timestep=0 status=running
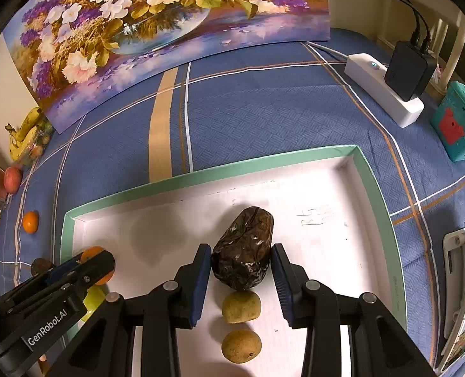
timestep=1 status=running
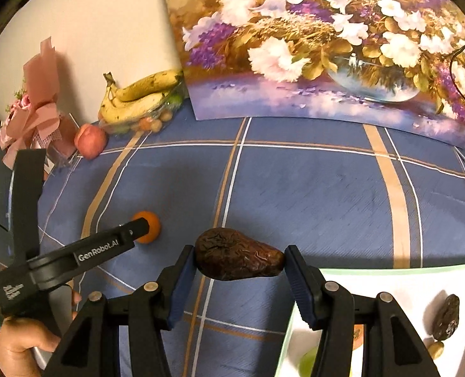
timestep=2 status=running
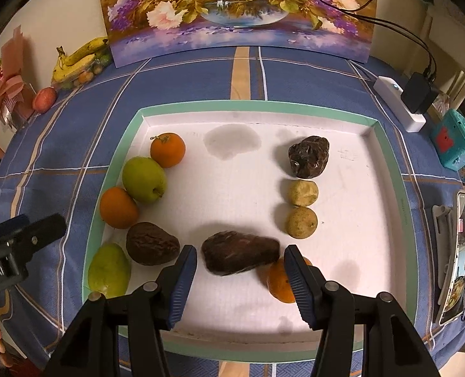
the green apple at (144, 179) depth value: 14.9 centimeters
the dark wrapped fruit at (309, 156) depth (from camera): 15.4 centimeters
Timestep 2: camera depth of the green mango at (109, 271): 11.9 centimeters
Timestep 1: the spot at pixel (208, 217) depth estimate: 21.7 centimeters
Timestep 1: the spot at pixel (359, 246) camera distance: 15.9 centimeters
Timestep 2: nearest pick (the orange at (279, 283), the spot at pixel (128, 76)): the orange at (279, 283)
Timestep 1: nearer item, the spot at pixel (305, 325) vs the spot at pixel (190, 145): the spot at pixel (305, 325)
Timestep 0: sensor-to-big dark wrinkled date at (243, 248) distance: 10.7 centimeters
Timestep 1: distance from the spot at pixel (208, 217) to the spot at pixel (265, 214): 6.4 centimeters
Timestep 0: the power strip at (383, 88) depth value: 15.2 centimeters
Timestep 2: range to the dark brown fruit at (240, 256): 10.8 centimeters
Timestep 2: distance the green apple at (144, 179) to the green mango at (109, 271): 8.1 centimeters
